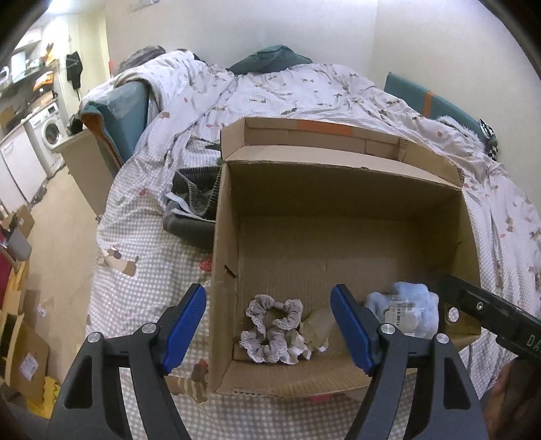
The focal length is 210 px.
Is the point at (170, 211) nearer to the point the photo was taken from than the point at (154, 311)?
Answer:
nope
Looking at this photo, what's the depth of the bed near (142, 291)? I need it in centimeters. Say it as you would aloud.
Answer:
twenty-four centimetres
Between the point at (280, 187) and the point at (330, 204), how much farther out is the latter? I need it in centimeters. Say it as you would aloud.
Answer:
three centimetres
